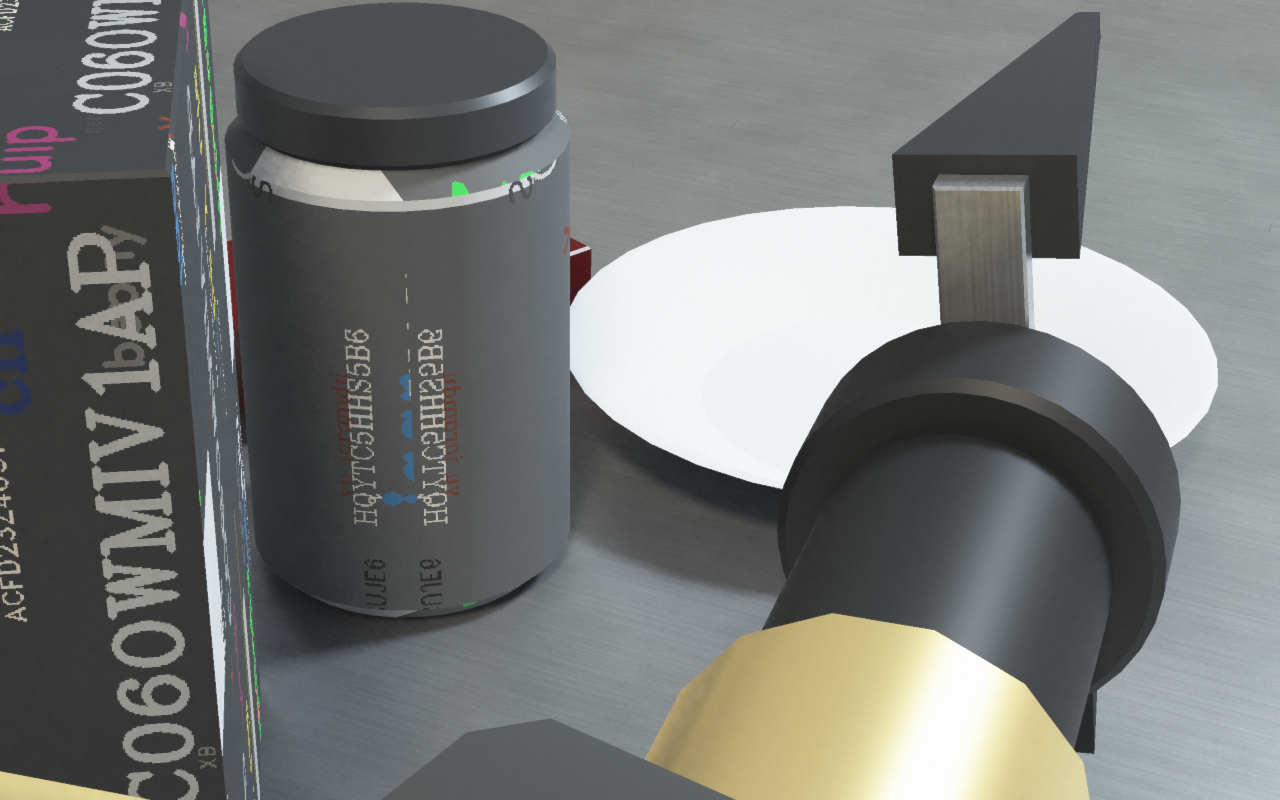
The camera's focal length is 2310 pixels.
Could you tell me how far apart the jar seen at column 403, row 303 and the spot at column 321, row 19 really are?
8.0 cm or so.
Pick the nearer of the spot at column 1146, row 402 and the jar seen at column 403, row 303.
That would be the jar seen at column 403, row 303.
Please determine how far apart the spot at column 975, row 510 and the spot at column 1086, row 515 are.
Approximately 2.4 cm.
